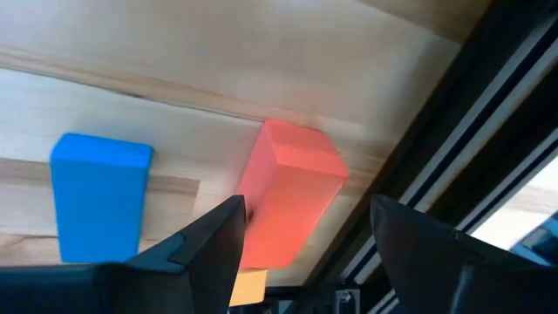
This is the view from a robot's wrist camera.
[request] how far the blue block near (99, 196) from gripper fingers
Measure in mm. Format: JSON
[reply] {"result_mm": 77}
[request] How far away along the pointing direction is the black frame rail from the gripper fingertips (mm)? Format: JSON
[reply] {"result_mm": 21}
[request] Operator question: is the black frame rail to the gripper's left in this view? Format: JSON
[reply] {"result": false}
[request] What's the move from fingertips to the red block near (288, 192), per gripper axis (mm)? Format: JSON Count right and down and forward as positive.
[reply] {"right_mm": -9, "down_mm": -8, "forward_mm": -5}
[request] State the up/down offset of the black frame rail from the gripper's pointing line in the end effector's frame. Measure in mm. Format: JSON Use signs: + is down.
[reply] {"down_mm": -12}
